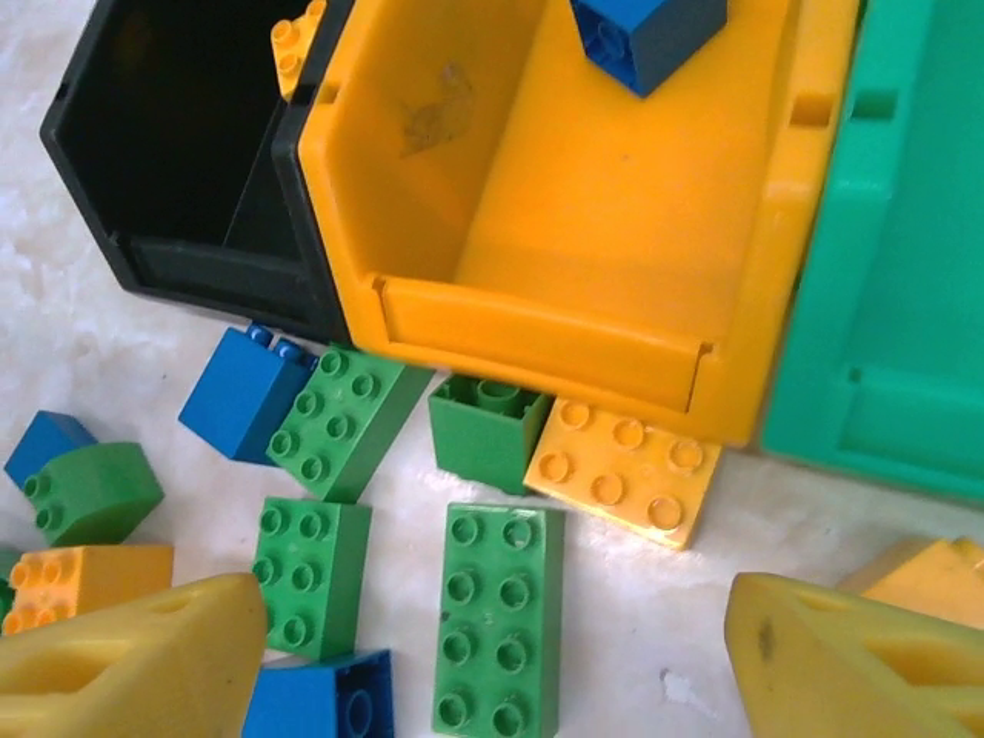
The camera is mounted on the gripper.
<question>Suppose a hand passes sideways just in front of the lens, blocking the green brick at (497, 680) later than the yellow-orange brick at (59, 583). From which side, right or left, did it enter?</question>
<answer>Left</answer>
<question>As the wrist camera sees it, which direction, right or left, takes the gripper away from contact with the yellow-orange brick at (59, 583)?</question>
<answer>Right</answer>
